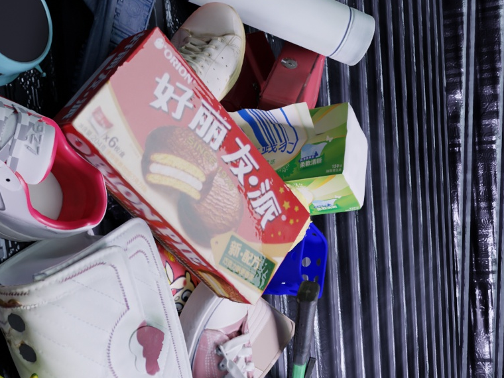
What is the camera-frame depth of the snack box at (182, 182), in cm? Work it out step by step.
Edge pixels: (98, 68), (273, 275)
Actual span across the view ≈ 24.1 cm
Apparent span = √((273 - 98)² + (275 - 68)²) = 271 px
Focal length ≈ 610 px
Depth = focal length × actual span / apparent span = 610 × 24.1 / 271 = 54.2 cm
